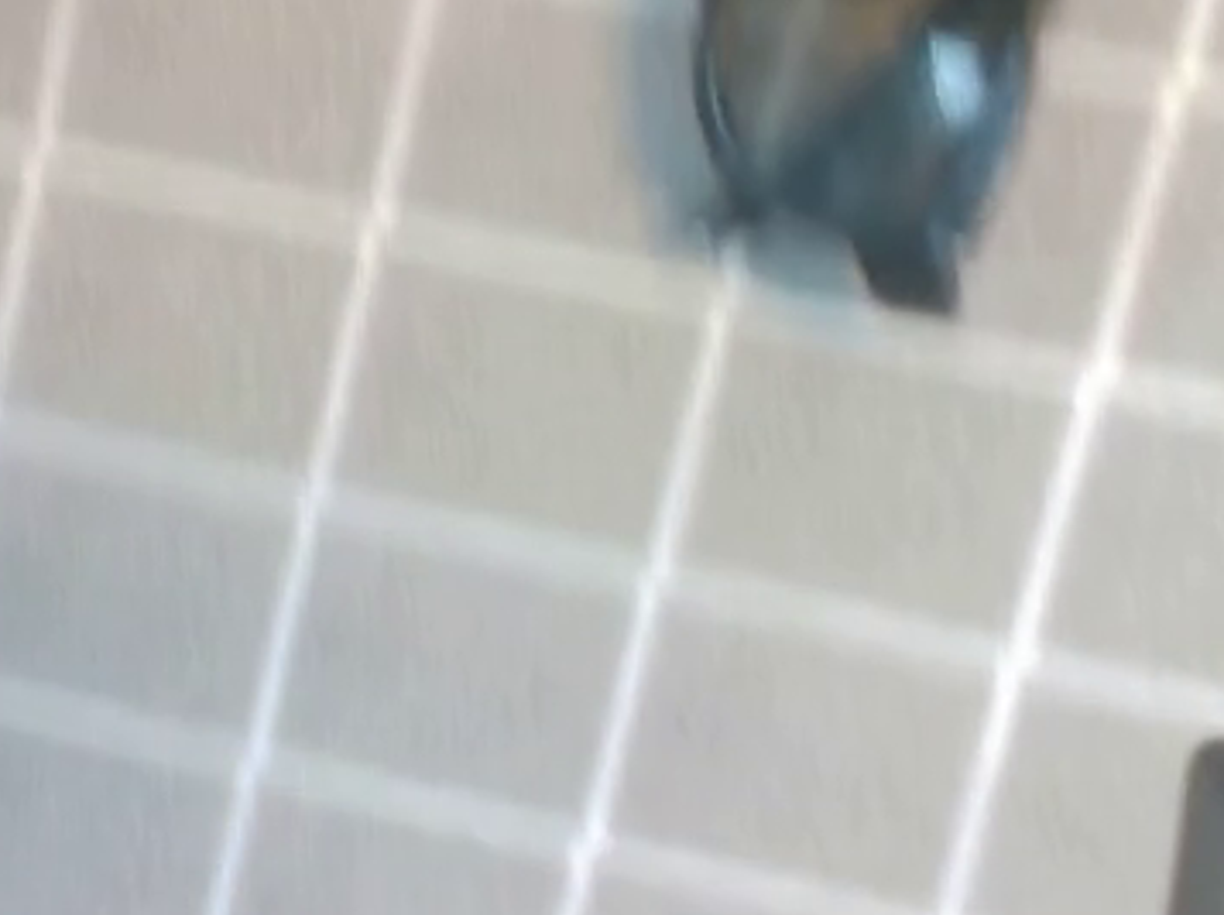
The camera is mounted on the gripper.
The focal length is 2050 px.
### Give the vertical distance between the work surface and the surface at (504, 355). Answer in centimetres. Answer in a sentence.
It's 0.0 centimetres up.

